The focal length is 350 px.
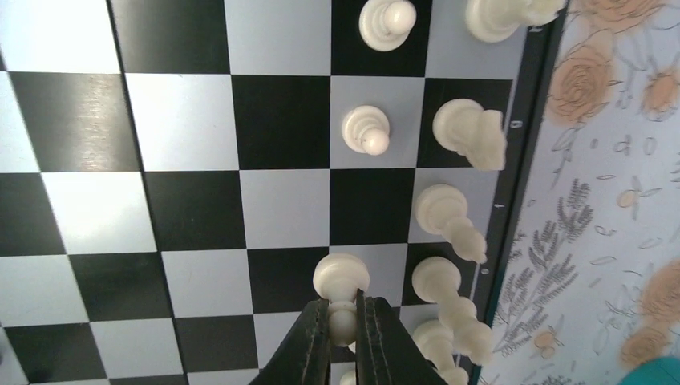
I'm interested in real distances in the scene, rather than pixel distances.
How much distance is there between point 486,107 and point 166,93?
0.107 m

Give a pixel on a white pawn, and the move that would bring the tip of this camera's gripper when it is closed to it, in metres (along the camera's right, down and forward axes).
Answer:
(340, 275), offset (-0.002, -0.010, 0.007)

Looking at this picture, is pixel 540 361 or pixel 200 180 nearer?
pixel 200 180

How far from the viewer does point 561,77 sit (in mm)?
137

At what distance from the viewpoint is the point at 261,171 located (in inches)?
4.77

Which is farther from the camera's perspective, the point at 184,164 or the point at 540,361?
the point at 540,361

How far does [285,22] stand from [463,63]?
60mm

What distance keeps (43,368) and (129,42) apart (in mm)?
141

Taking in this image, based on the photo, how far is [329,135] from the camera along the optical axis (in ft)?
0.390

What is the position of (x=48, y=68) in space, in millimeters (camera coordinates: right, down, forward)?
(-88, -38, 103)

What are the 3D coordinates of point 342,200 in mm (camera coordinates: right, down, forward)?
(0, 2, 129)

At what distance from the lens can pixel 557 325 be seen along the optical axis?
190 millimetres

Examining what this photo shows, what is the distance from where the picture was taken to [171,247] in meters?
0.129

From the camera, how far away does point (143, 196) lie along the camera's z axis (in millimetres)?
120

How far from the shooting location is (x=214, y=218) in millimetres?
126

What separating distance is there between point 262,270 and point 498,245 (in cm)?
9.8

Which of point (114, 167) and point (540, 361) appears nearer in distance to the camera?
point (114, 167)

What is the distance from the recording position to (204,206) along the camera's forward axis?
0.124 meters
